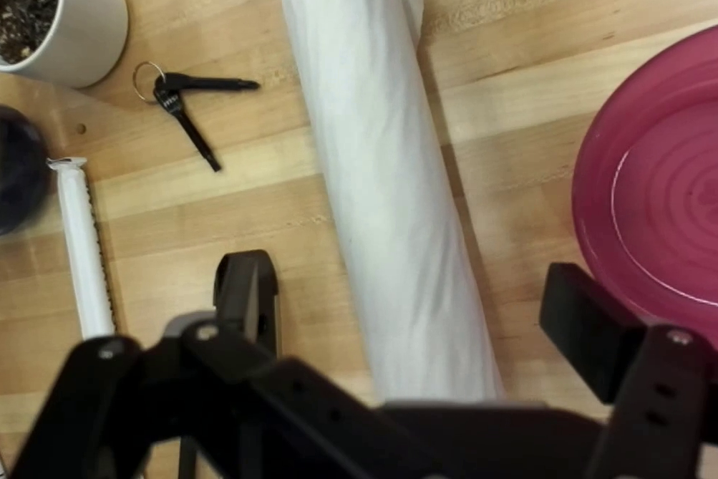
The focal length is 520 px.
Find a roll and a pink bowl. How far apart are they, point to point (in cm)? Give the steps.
Roll: at (351, 9), depth ≈ 22.5 cm
Pink bowl: at (668, 165), depth ≈ 21.6 cm
Gap in the image plane ≈ 14.7 cm
Depth gap = 22.5 − 21.6 = 0.9 cm
Total distance = √(gap in the image plane² + depth gap²) = √(14.7² + 0.9²) = 14.7 cm
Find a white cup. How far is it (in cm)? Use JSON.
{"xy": [77, 54], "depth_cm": 30.4}
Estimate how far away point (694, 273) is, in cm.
21.4
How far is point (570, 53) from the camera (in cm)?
23.8
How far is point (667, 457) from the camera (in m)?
0.07
